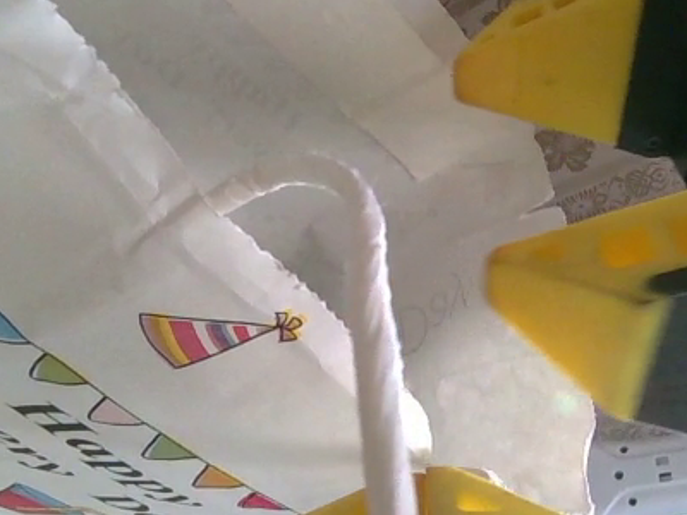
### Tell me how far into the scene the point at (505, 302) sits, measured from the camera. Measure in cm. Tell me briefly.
It's 13.5 cm away.

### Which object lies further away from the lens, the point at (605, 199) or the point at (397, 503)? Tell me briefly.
The point at (605, 199) lies farther out.

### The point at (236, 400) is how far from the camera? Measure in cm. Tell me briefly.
12.7 cm, roughly.

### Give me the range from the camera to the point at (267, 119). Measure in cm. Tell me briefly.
Somewhere near 26.4 cm.

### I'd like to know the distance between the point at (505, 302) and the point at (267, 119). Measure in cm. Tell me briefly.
My estimate is 15.6 cm.

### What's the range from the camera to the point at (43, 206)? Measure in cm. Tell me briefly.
Approximately 10.6 cm.

